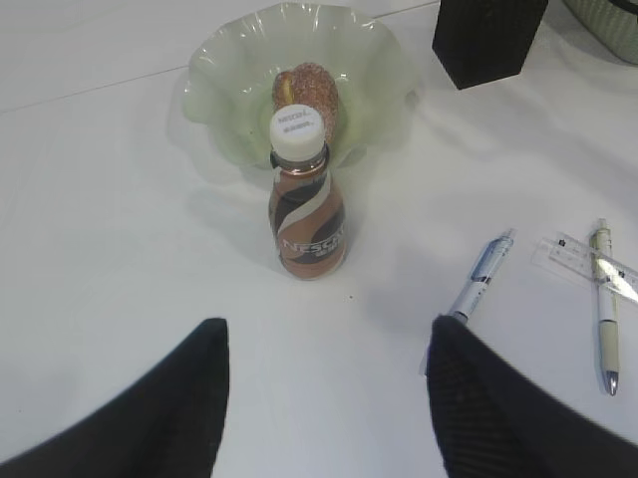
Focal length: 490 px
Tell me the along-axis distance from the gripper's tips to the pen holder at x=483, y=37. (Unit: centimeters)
39.0
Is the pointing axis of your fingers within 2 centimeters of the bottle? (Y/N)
N
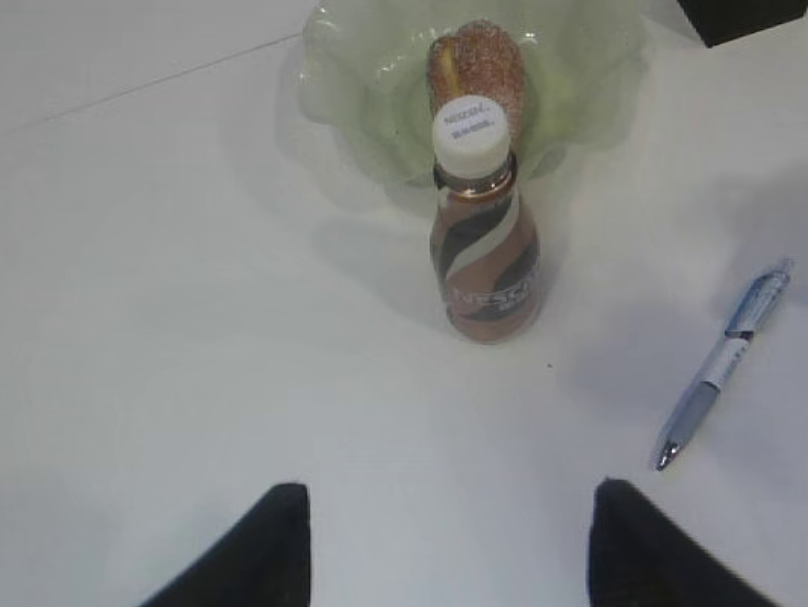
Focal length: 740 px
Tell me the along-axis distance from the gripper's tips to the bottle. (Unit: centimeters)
23.8
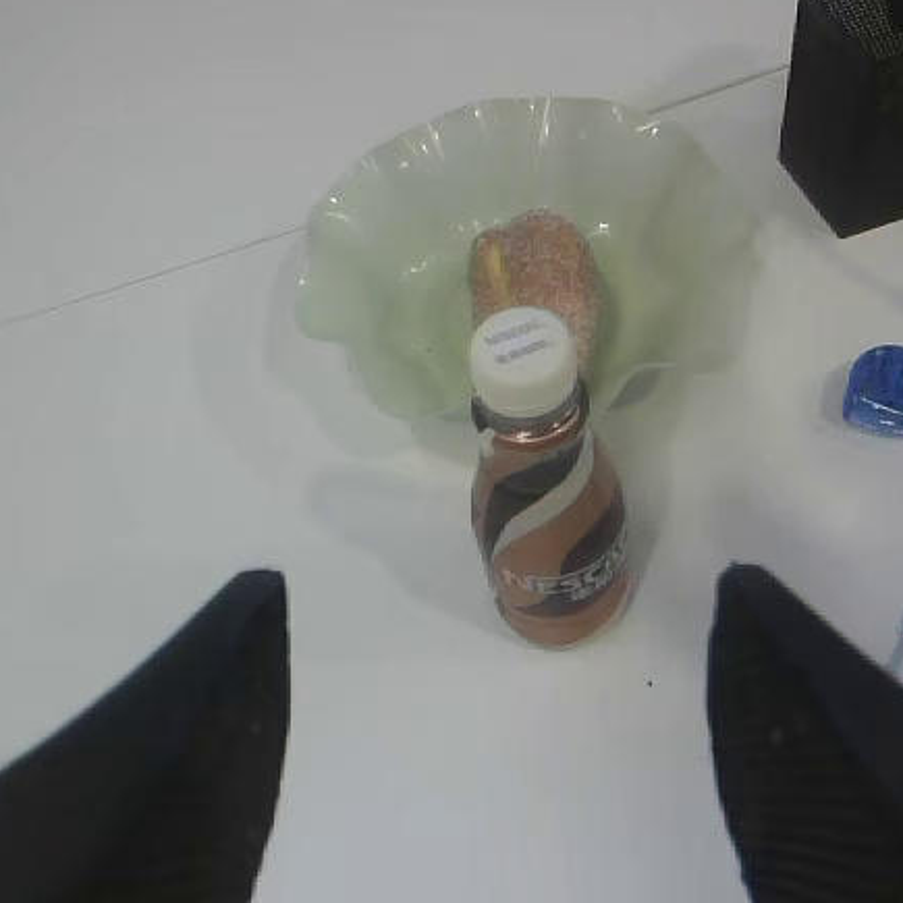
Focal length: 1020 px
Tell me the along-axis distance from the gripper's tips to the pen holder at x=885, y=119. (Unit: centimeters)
37.9
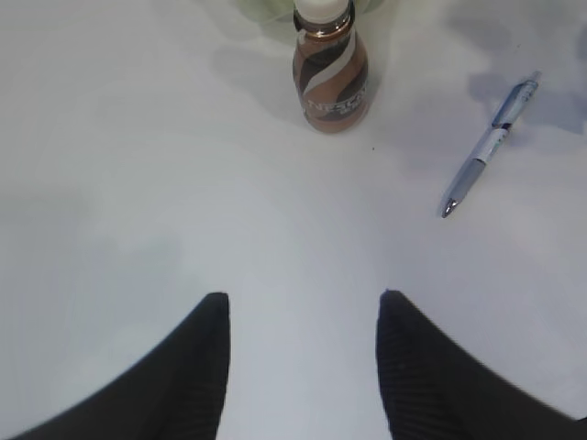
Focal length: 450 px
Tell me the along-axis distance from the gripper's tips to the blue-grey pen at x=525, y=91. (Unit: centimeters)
29.0
